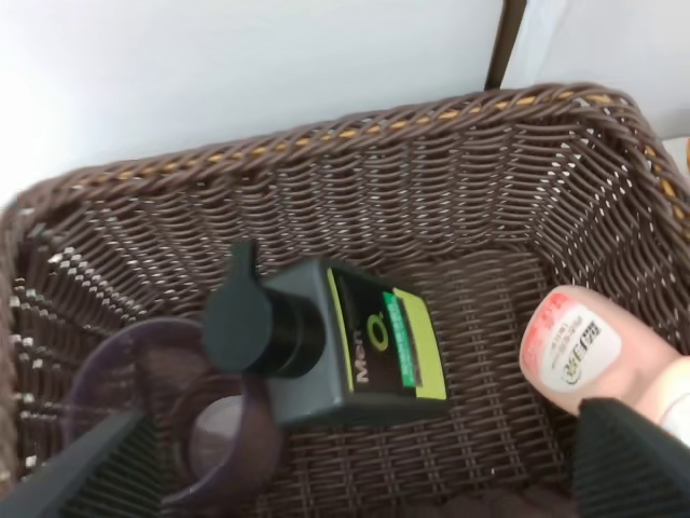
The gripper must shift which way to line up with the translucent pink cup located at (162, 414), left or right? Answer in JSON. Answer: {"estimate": "left"}
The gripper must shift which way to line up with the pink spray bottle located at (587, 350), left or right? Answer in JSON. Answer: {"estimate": "right"}
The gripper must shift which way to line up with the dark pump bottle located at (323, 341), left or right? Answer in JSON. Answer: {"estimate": "left"}
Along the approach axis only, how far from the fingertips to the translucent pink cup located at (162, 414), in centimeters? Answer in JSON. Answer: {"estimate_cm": 18.0}
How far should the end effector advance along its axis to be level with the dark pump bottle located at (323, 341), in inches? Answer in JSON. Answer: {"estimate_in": 4.4}
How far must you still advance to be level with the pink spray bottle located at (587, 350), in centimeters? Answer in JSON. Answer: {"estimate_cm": 13.7}
